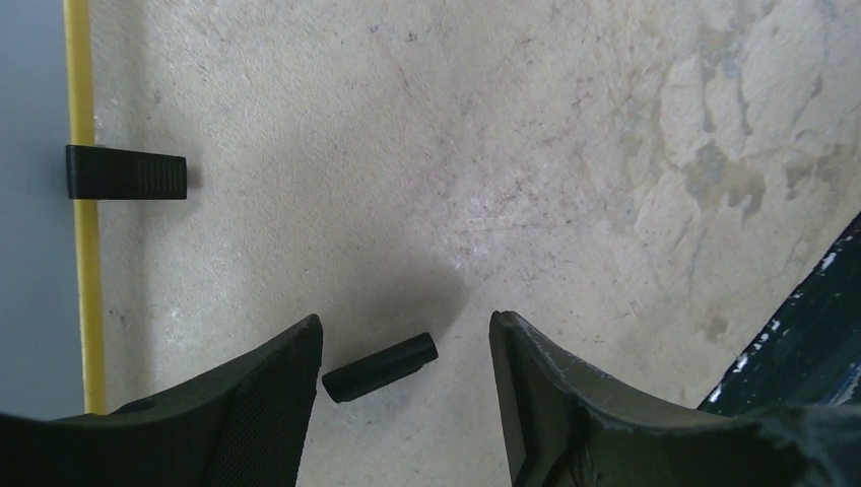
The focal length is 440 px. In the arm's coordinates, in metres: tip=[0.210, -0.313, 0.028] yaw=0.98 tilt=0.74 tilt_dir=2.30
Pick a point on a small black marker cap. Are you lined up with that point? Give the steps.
Small black marker cap: at (382, 367)
Going straight down, the gripper lands at: (405, 305)
Offset right in the image ≈ -0.010 m
Offset up in the image ≈ -0.021 m
Image right, in the arm's axes = (cos(yaw), sin(yaw)) = (cos(0.98), sin(0.98)) = (0.557, 0.830)
Image up, in the arm's axes = (-sin(yaw), cos(yaw)) = (-0.830, 0.557)
Move = offset right × image right + offset up × image up = -0.010 × (0.557, 0.830) + (-0.021) × (-0.830, 0.557) = (0.012, -0.020) m
Target = tip + move = (0.210, -0.313) + (0.012, -0.020) = (0.222, -0.333) m
Distance to move = √(0.012² + (-0.020)²) = 0.023 m
Lined up (within 0.02 m)? 0.023 ≥ 0.02, so no
